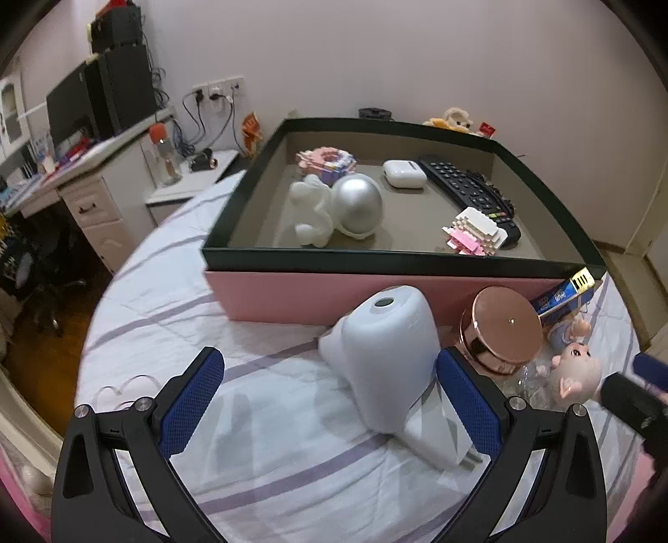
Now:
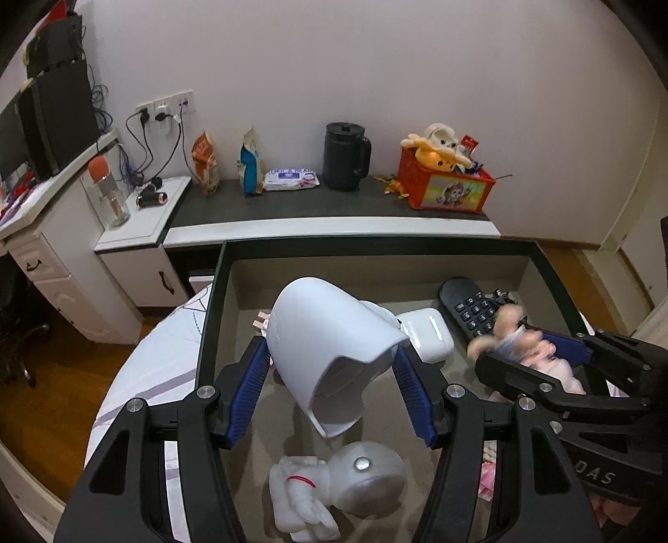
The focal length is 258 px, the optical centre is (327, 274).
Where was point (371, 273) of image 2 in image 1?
[373, 145]
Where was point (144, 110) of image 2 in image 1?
[199, 90]
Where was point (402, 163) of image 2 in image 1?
hidden
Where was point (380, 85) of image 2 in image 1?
[404, 76]
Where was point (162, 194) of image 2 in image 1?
[213, 160]
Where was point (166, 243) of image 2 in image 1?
hidden
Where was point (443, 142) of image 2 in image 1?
[458, 123]
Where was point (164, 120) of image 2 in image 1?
[217, 99]
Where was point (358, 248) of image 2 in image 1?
[364, 128]
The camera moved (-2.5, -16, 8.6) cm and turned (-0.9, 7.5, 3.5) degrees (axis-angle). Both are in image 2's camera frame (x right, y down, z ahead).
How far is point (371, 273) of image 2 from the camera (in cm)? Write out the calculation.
Match in image 1: (373, 145)
Lens distortion: too large to triangulate
Depth ≈ 19.5 cm
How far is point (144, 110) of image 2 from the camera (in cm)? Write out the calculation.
Match in image 1: (199, 90)
Lens distortion: too large to triangulate
Depth ≈ 61.9 cm
